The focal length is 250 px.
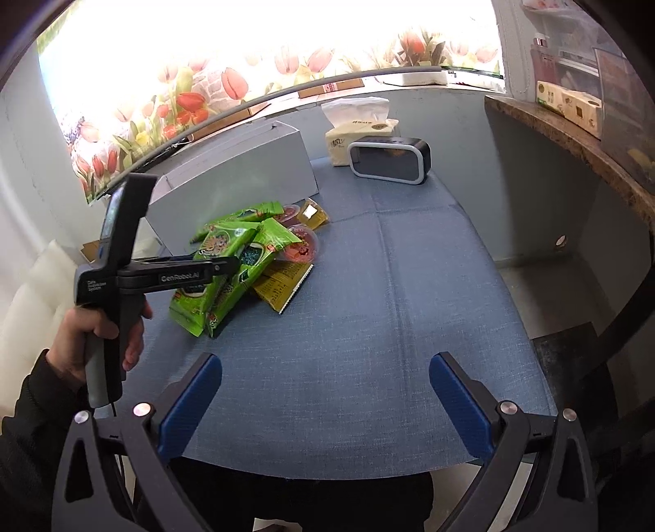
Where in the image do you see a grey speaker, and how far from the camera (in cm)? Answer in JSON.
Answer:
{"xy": [388, 159], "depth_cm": 36.2}

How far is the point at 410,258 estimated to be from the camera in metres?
0.27

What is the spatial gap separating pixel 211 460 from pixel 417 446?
6.95 inches

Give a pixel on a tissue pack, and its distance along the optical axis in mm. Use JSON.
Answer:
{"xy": [360, 131], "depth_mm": 401}

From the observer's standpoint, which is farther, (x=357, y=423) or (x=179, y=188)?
(x=179, y=188)

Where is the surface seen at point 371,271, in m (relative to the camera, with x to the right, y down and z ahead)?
(0.052, -0.013, 0.271)

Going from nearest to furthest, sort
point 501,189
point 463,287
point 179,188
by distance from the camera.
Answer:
1. point 463,287
2. point 179,188
3. point 501,189

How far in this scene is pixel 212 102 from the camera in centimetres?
48.8

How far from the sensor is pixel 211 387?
93 millimetres

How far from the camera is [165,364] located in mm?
254

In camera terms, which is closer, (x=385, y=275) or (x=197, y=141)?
(x=385, y=275)

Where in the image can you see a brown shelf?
(574,135)

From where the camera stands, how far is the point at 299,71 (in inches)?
17.83

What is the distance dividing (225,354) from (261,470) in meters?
0.13

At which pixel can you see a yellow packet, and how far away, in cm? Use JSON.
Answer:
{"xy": [281, 283], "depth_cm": 27.4}

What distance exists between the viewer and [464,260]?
246mm

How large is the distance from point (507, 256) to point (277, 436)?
1.07 metres

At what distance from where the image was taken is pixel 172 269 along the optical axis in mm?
180

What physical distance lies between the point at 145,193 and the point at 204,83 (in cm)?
54.2

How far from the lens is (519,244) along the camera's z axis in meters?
0.79

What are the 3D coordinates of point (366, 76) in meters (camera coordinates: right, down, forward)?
(0.107, -0.512, 0.462)
